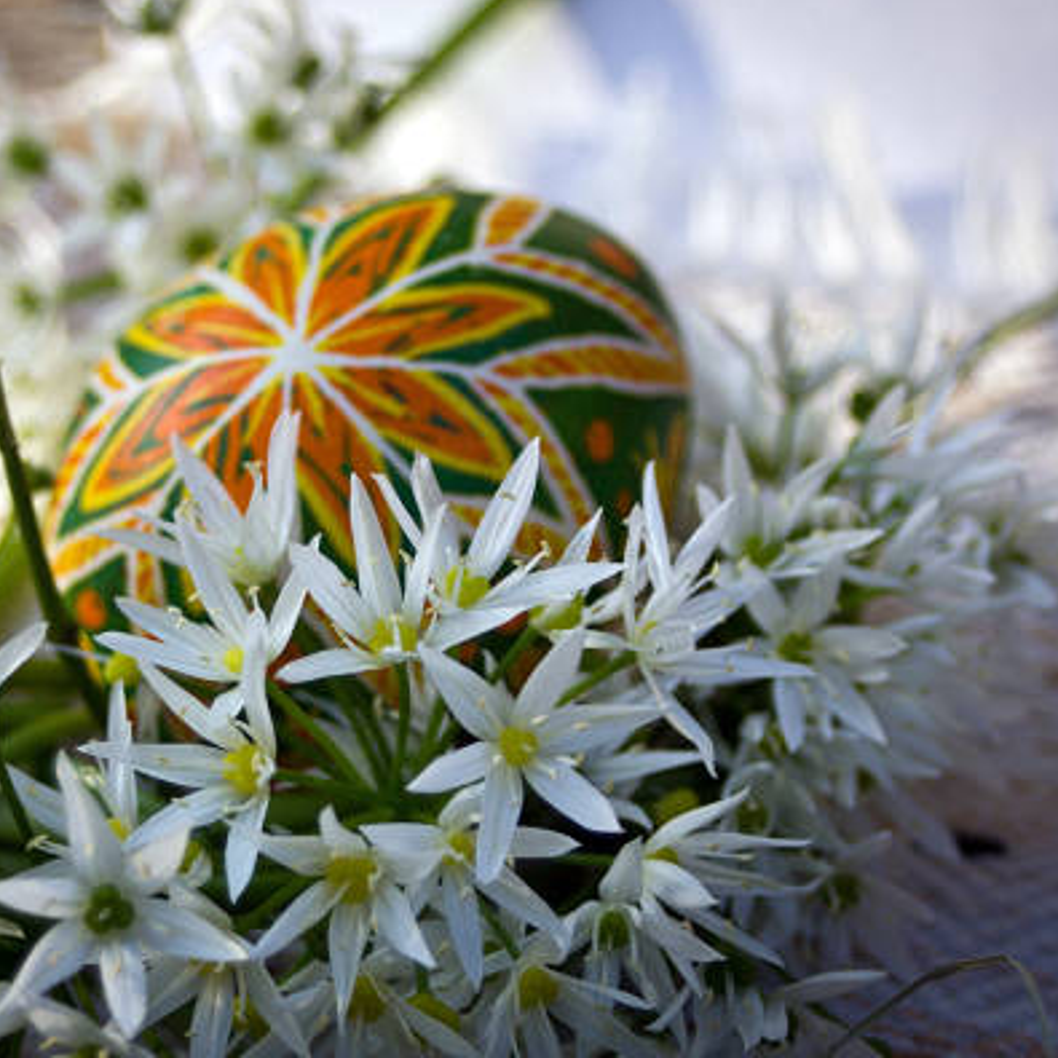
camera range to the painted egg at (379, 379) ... 7.4 in
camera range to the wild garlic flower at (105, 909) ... 5.7 in
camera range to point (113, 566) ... 7.4 in
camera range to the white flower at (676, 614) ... 6.2 in
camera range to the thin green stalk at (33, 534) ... 6.5 in
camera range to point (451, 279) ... 7.7 in
